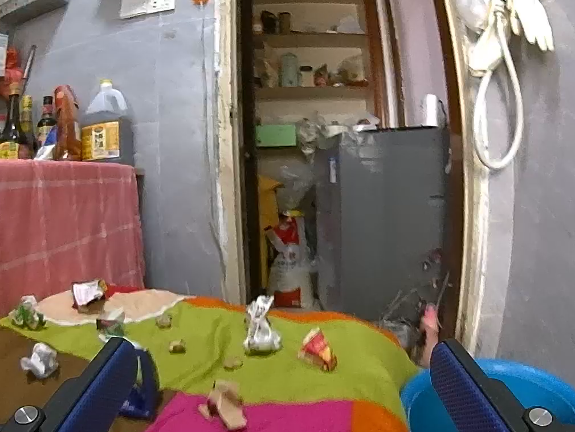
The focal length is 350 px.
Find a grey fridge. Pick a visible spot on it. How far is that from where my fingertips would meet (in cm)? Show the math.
Where the fingertips would meet: at (282, 335), depth ≈ 12.9 cm
Grey fridge: at (382, 184), depth ≈ 124.1 cm
Forward = object depth − fingertip depth = 124.1 − 12.9 = 111.2 cm
Right of the fingertips ≈ 38.0 cm
Down from the fingertips ≈ -23.7 cm
Total distance = √(forward² + right² + down²) = √(111.2² + 38.0² + (-23.7)²) = 119.9 cm
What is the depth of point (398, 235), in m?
1.27
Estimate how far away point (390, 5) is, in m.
1.75
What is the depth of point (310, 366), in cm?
37.3
